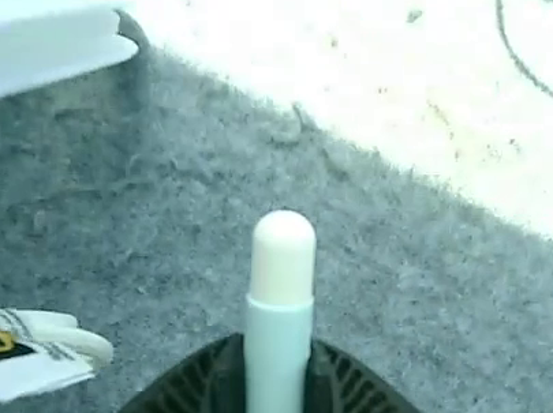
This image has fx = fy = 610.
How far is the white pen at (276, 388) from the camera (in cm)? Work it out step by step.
Physical size ≈ 1.2 cm
Edge pixels: (246, 386), (302, 390)
Size in pixels = √((302 − 246)² + (390 − 386)²) = 56 px
Depth = focal length × physical size / size in pixels = 610 × 1.2 / 56 = 13.1 cm
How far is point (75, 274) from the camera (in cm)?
21.6
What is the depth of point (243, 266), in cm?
21.8
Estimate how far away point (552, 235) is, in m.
0.223
